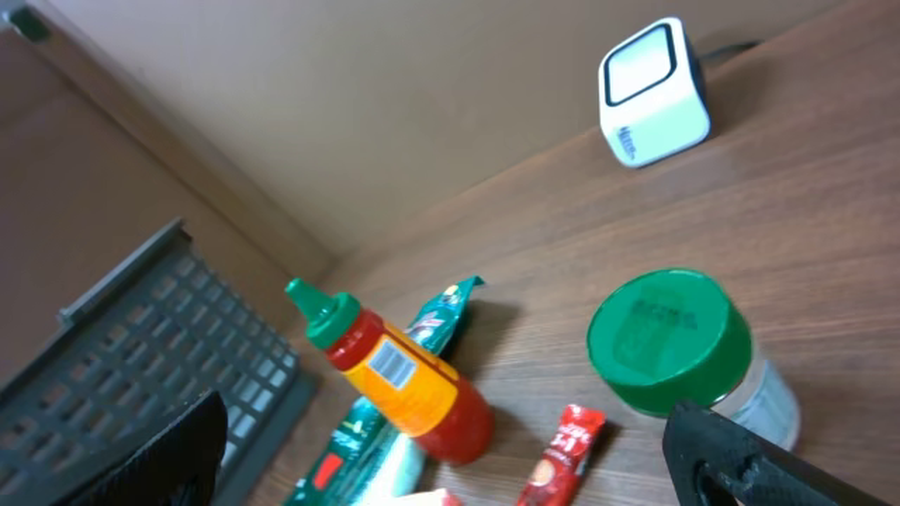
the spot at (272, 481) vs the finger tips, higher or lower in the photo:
Lower
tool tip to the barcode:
21.4cm
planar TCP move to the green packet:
9.1cm left and 25.3cm down
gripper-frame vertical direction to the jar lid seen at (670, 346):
Down
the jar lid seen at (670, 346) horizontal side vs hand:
Right
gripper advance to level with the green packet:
18.5cm
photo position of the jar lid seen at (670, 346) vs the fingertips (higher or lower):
Higher
